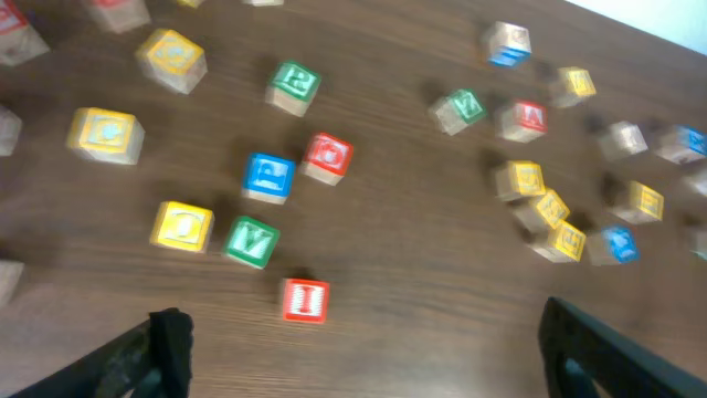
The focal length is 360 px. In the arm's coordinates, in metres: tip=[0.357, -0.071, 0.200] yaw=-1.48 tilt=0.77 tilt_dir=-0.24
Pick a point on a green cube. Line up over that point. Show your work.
Green cube: at (254, 237)
Where the gripper would land: (273, 304)
Error right in the picture ~ -0.020 m
Error up in the picture ~ 0.049 m
Picture right, in the arm's axes = (cos(yaw), sin(yaw)) = (cos(-1.48), sin(-1.48)) = (0.091, -0.996)
Picture up, in the arm's axes = (-sin(yaw), cos(yaw)) = (0.996, 0.091)
Move = error right * picture right + error up * picture up = -0.020 * (0.091, -0.996) + 0.049 * (0.996, 0.091) = (0.047, 0.024) m
Goal = tip + move = (0.357, -0.071) + (0.047, 0.024) = (0.404, -0.047) m
Distance to move = sqrt(0.047**2 + 0.024**2) = 0.053 m
Lined up to begin with (within 0.02 m)? 0.053 >= 0.02, so no
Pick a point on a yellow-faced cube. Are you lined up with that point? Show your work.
Yellow-faced cube: at (519, 176)
Where the gripper would land: (273, 304)
Error right in the picture ~ 0.224 m
Error up in the picture ~ 0.122 m
Picture right, in the arm's axes = (cos(yaw), sin(yaw)) = (cos(-1.48), sin(-1.48)) = (0.091, -0.996)
Picture up, in the arm's axes = (-sin(yaw), cos(yaw)) = (0.996, 0.091)
Move = error right * picture right + error up * picture up = 0.224 * (0.091, -0.996) + 0.122 * (0.996, 0.091) = (0.142, -0.212) m
Goal = tip + move = (0.357, -0.071) + (0.142, -0.212) = (0.499, -0.283) m
Distance to move = sqrt(0.142**2 + (-0.212)**2) = 0.255 m
Lined up (within 0.02 m)? 0.255 >= 0.02, so no
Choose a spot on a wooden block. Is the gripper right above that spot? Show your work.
Wooden block: at (325, 165)
Where the gripper would land: (273, 304)
Error right in the picture ~ 0.031 m
Error up in the picture ~ 0.111 m
Picture right, in the arm's axes = (cos(yaw), sin(yaw)) = (cos(-1.48), sin(-1.48)) = (0.091, -0.996)
Picture up, in the arm's axes = (-sin(yaw), cos(yaw)) = (0.996, 0.091)
Move = error right * picture right + error up * picture up = 0.031 * (0.091, -0.996) + 0.111 * (0.996, 0.091) = (0.113, -0.021) m
Goal = tip + move = (0.357, -0.071) + (0.113, -0.021) = (0.470, -0.092) m
Distance to move = sqrt(0.113**2 + (-0.021)**2) = 0.115 m
Lined up (within 0.02 m)? 0.115 >= 0.02, so no
